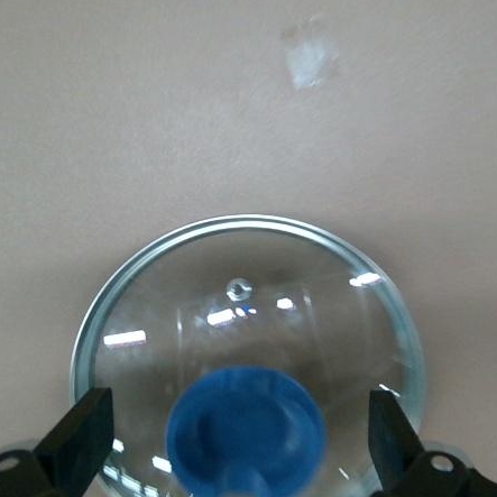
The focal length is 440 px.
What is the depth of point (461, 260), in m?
0.22
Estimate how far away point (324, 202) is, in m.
0.21
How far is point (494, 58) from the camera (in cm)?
21.0
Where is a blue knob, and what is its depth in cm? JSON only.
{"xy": [244, 431], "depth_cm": 18.0}
